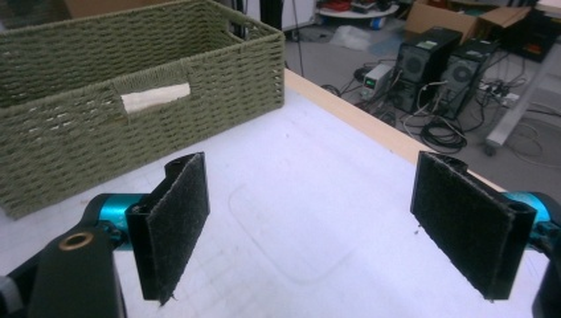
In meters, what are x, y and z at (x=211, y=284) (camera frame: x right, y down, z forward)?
(-0.064, 0.116, 0.265)

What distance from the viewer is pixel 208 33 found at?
586 millimetres

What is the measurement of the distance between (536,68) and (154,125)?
276.7cm

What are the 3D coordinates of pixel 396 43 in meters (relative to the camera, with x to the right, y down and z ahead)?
(0.999, -0.992, 2.462)

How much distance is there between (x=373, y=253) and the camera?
0.288 m

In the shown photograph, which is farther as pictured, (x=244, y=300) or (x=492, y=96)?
(x=492, y=96)

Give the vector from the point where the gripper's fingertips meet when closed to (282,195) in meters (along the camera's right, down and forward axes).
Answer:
(-0.006, 0.037, 0.231)

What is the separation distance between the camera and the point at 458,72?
4.708 feet

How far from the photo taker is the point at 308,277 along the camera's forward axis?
0.270 metres

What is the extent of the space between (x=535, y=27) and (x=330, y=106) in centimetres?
250.2

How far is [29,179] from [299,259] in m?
0.295

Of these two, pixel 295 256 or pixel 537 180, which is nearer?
pixel 295 256

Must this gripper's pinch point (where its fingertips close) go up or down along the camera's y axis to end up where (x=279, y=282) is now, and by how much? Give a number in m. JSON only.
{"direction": "down", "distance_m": 0.109}

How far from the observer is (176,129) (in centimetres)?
38.2

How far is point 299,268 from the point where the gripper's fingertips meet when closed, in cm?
19.2

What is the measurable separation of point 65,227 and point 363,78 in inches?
75.05

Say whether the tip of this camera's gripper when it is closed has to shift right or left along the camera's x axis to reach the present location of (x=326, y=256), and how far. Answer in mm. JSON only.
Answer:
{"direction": "right", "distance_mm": 37}

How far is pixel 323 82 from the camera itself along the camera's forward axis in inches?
76.84

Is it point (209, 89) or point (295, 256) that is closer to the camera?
point (295, 256)

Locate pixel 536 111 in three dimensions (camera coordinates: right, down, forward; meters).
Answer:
(1.500, -0.272, 1.669)

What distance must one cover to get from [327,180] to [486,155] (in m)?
1.393

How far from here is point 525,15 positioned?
2.063m

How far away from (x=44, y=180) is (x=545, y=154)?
1903 mm

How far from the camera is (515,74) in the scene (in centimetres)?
202.5

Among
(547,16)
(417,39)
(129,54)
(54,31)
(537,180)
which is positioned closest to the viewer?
(54,31)

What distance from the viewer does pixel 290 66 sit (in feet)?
6.941

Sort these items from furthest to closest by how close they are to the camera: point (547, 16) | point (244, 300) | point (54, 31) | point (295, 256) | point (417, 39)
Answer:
point (547, 16) → point (417, 39) → point (54, 31) → point (295, 256) → point (244, 300)
